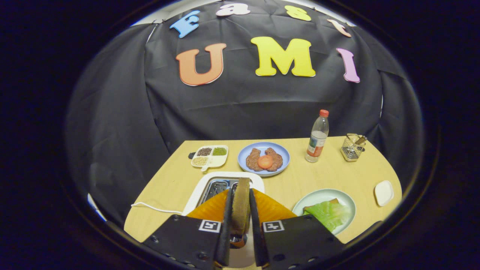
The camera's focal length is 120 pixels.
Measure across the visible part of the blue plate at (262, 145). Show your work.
Actual size: about 21.3 cm
Edges: (237, 159), (289, 159)
Apparent size = 289 - 237 = 52 px
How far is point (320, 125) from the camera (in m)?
0.359
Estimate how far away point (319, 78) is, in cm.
53.8
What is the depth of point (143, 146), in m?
0.602
